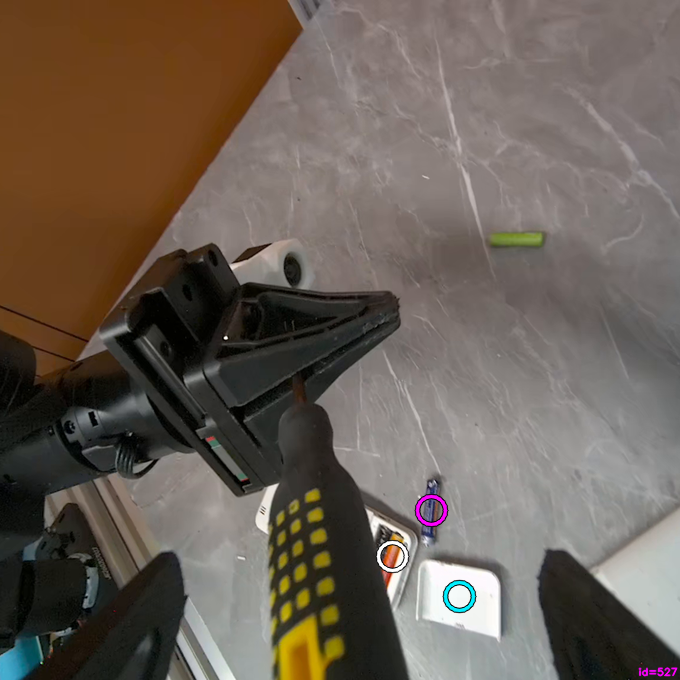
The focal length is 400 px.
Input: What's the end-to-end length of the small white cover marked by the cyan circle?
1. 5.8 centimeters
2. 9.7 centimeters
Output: 1
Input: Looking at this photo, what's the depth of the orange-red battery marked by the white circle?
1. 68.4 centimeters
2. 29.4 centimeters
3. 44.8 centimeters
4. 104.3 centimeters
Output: 2
